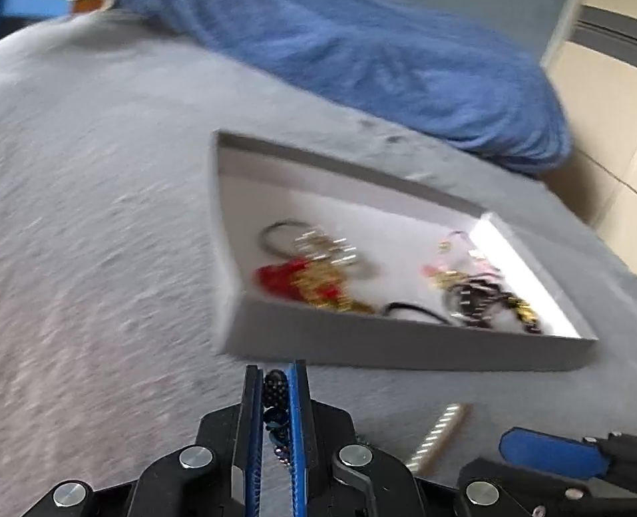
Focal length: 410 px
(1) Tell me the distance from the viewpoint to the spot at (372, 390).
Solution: 0.189 metres.
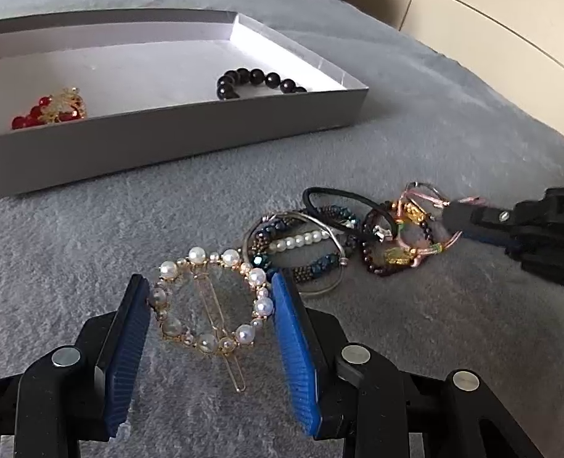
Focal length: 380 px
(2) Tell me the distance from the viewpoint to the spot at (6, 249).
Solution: 0.126 metres.
